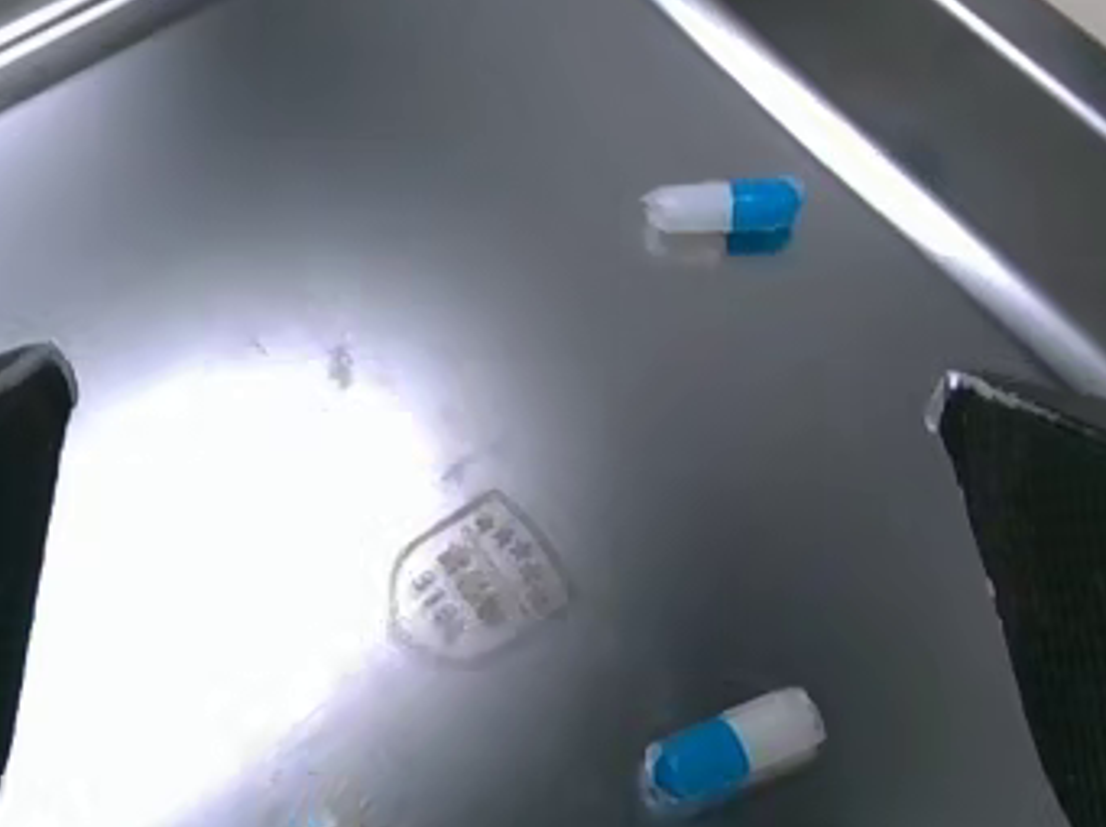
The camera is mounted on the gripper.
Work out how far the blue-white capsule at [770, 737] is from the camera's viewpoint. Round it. 16 centimetres
